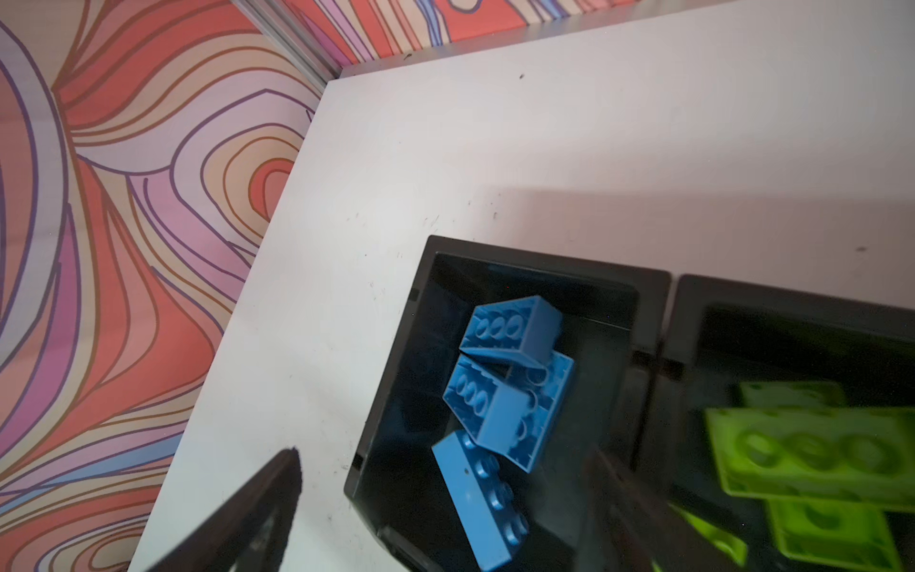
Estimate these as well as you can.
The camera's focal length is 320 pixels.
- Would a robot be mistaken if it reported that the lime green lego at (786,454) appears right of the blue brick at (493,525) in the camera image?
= no
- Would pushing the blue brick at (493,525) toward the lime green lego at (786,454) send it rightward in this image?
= yes
